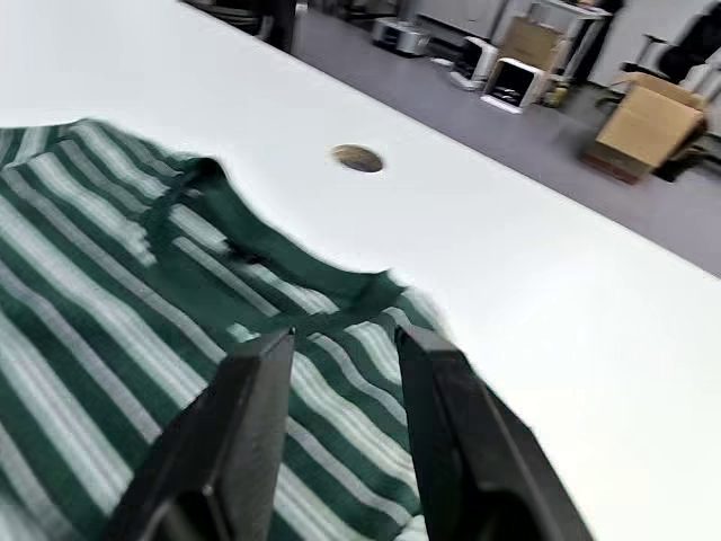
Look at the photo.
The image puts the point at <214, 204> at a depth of 0.239 m.
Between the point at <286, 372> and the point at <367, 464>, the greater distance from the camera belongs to the point at <367, 464>.
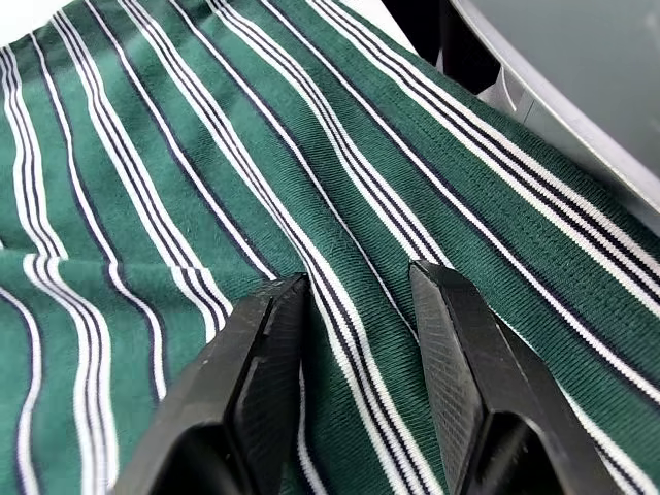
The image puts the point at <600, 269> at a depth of 0.089 m.
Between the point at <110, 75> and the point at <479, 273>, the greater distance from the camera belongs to the point at <110, 75>.
